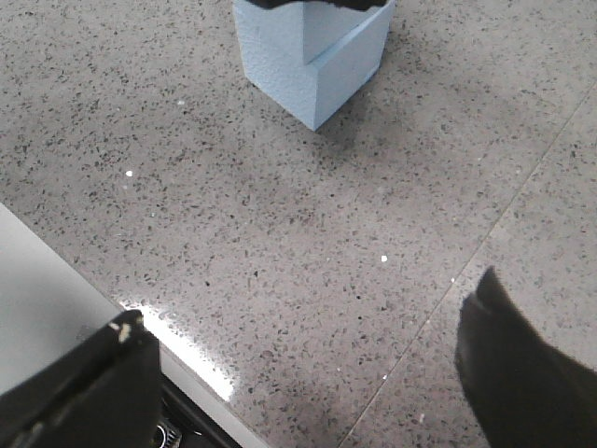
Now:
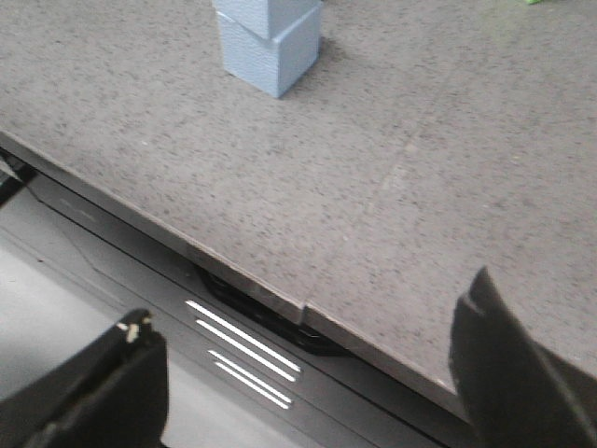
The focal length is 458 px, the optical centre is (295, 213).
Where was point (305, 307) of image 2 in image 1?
out of view
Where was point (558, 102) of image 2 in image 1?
out of view
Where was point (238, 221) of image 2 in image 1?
[237, 329]
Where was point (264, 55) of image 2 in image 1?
[297, 79]
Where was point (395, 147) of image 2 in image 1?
[476, 229]
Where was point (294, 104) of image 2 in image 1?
[336, 141]
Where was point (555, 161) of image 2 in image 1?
out of view
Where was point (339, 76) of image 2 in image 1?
[407, 100]
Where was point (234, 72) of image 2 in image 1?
[258, 84]
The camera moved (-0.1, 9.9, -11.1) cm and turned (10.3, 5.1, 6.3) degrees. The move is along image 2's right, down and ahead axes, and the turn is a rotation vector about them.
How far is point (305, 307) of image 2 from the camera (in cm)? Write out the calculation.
Same point in image 1: out of view, so can't triangulate
Estimated depth ≈ 30.5 cm
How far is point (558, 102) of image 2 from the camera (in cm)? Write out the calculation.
Same point in image 1: out of view, so can't triangulate
Estimated depth ≈ 40.6 cm
